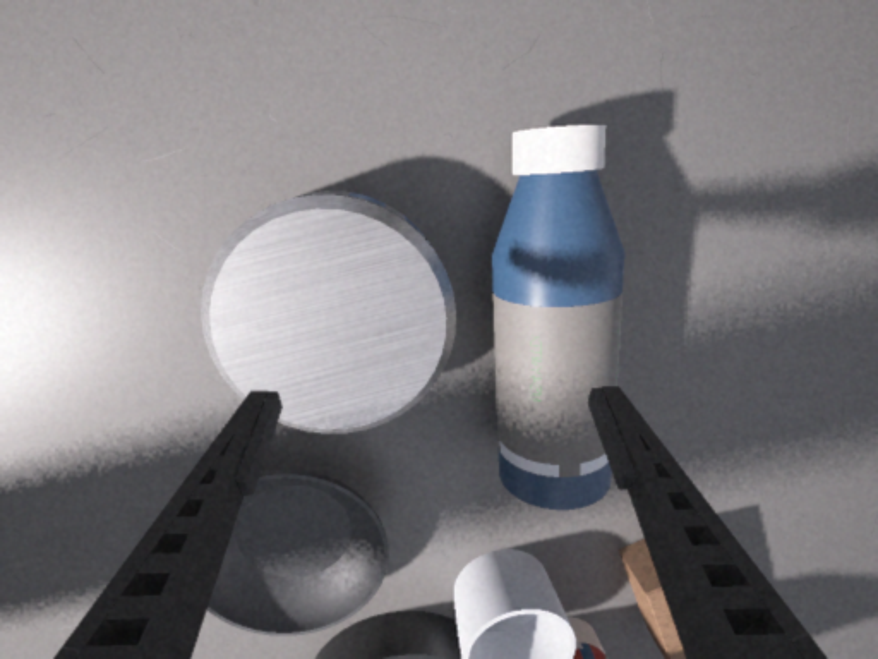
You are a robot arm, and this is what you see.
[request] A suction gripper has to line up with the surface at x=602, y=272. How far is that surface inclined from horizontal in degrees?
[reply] 20
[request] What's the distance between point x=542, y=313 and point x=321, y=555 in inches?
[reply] 6.2
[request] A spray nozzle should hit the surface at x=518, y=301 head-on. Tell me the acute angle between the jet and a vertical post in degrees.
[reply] 53
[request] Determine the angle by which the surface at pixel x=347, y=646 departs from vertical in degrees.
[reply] 0
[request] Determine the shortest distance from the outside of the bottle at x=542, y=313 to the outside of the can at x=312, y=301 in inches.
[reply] 0.6
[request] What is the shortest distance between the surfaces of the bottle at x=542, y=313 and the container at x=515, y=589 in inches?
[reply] 2.3
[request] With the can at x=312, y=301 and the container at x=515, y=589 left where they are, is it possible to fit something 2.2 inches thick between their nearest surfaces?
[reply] Yep
